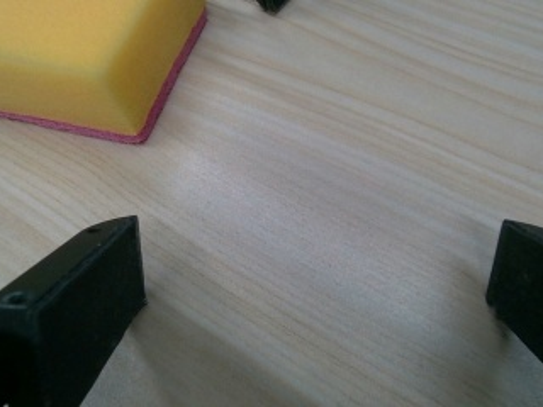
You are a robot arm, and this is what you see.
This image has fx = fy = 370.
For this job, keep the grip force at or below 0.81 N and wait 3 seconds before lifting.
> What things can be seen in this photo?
A yellow sponge with a dark pink layer, a light wooden tabletop, two black gripper jaws and part of a small black object at the top edge.
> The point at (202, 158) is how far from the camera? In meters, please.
0.119 metres
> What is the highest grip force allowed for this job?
The highest grip force allowed is 0.81 N.
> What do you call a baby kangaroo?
A joey
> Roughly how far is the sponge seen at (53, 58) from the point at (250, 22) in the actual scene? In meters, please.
0.077 metres
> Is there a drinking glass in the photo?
No, there is no drinking glass in view.
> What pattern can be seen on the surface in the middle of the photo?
It has a pale wood grain with fine streaks running diagonally.
